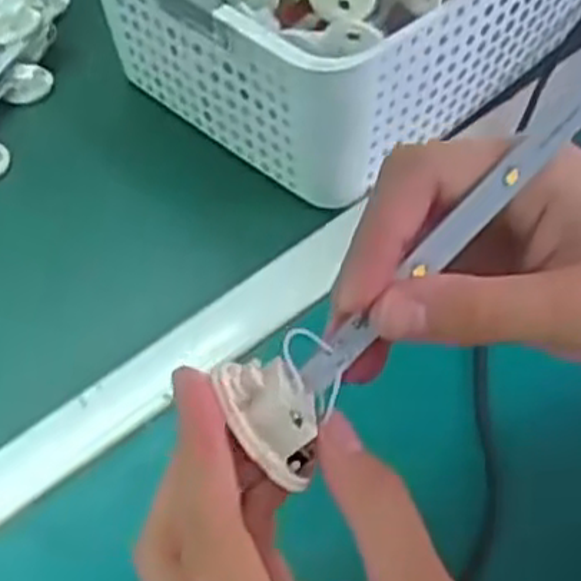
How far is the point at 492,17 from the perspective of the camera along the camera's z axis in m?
0.552

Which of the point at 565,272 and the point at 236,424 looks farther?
the point at 565,272

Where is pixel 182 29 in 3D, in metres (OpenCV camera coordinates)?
(-0.064, -0.153, 0.573)

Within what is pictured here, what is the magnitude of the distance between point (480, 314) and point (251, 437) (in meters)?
0.067

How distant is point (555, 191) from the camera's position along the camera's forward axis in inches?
10.02

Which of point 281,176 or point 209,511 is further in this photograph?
point 281,176

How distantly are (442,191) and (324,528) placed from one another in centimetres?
9.8

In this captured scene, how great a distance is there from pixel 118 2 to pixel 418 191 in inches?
16.57

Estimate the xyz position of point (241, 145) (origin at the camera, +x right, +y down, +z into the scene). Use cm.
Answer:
(-3.1, -9.1, 61.0)

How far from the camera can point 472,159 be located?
0.252m

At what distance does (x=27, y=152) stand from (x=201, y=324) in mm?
202

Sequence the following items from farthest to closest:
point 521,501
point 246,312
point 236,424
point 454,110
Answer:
point 454,110
point 246,312
point 521,501
point 236,424

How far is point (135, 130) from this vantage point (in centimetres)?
65.3

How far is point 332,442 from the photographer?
0.804 feet

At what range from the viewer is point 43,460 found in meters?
0.483

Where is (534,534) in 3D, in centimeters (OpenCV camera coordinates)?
(11.2, 11.2, 44.2)

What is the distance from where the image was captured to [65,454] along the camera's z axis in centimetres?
48.5

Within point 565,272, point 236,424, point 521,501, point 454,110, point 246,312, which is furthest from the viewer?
point 454,110

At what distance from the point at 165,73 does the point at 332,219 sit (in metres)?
0.152

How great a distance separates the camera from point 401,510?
0.243 m

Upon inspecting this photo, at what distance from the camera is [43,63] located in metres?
0.690

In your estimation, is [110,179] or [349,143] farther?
[110,179]

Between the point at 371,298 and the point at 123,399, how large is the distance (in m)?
0.288
